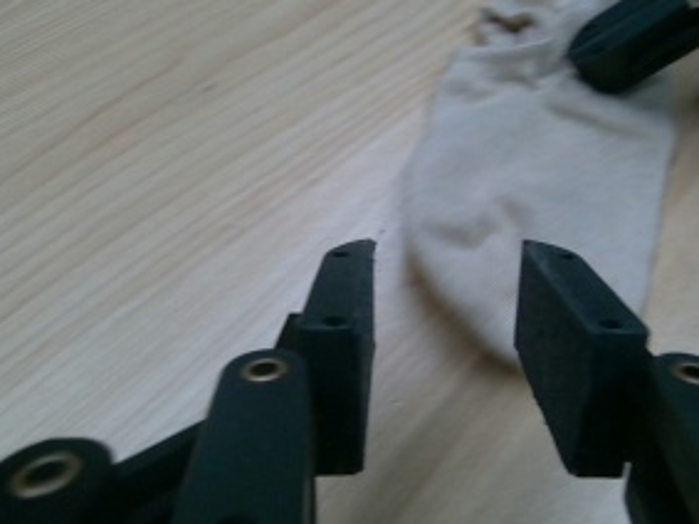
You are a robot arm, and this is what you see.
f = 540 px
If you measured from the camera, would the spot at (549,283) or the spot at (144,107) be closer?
The spot at (549,283).
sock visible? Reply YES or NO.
YES.
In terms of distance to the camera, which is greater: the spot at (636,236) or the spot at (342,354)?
The spot at (636,236).
